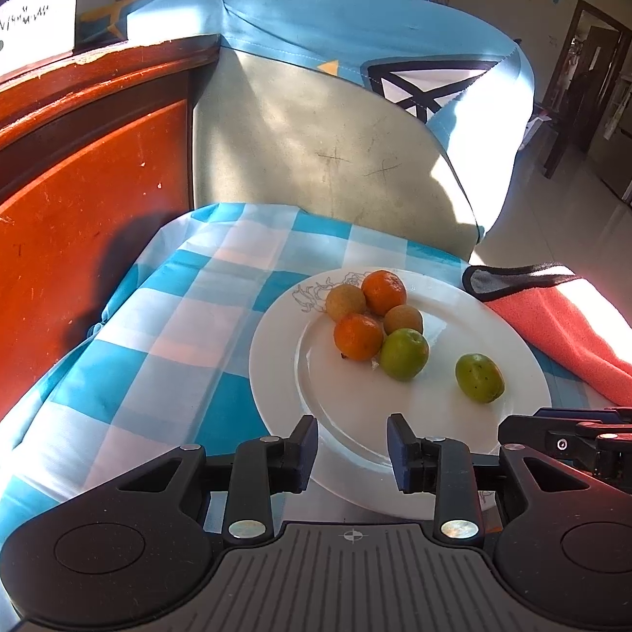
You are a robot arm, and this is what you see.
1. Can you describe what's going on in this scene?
A white plate holding several small round fruits sits on a blue-and-white checkered cloth in bright sunlight. Black gripper jaws reach in from the bottom, with a reddish cloth to the right and a red-brown wooden panel to the left. Behind the table is a pale curved surface partly draped in light blue fabric, with a shiny floor and a doorway beyond.
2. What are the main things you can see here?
Plate, small fruits, checkered cloth, reddish cloth, wooden panel, black gripper
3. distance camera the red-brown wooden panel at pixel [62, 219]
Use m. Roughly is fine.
0.16 m
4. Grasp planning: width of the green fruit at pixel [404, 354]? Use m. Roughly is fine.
0.03 m
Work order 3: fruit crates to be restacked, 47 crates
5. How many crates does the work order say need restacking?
47 crates
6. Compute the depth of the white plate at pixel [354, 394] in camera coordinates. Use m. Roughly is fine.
0.22 m
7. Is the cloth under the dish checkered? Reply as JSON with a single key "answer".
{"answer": "yes"}
